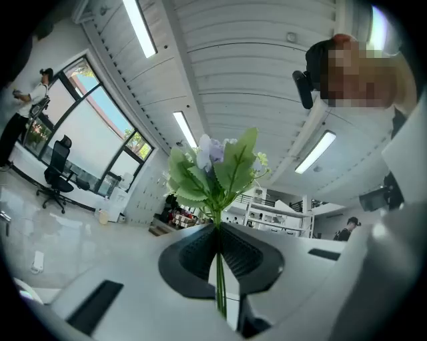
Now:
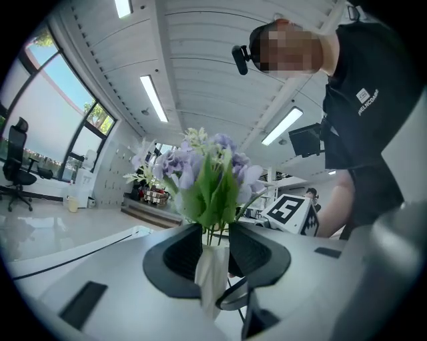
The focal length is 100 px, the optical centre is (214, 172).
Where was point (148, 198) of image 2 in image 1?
[176, 222]
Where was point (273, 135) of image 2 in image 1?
[307, 162]
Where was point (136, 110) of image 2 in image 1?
[171, 141]
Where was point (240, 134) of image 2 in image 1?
[271, 163]
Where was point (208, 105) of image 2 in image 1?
[238, 136]
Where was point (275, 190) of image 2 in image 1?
[311, 219]
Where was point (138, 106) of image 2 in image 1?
[173, 138]
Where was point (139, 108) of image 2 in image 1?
[174, 139]
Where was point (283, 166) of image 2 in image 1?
[319, 193]
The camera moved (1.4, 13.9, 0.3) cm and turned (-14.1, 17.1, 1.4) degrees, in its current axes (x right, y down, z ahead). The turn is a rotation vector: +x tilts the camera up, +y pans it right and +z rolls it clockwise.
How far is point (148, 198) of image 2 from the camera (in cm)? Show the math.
In image 1: (176, 222)
Lens distortion: too large to triangulate
Depth by eye ~ 337.4 cm
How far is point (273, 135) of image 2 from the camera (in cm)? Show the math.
In image 1: (307, 162)
Lens distortion: too large to triangulate
Depth by eye ~ 181.3 cm
